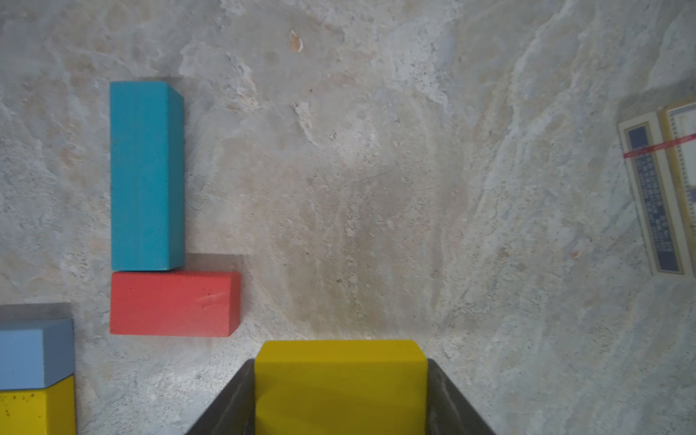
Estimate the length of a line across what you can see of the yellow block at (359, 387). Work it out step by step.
True size ≈ 5.6 cm
Edges: (255, 387), (426, 387)
Size in pixels = 426 − 255 = 171 px
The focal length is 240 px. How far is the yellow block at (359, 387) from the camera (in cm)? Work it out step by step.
Distance = focal length × true size / size in pixels = 240 × 5.6 / 171 = 7.9 cm
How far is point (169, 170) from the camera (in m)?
0.128
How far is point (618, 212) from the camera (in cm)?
14.8
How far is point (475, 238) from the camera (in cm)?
14.6
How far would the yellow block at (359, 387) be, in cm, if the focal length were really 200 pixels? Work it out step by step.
Distance = focal length × true size / size in pixels = 200 × 5.6 / 171 = 6.5 cm
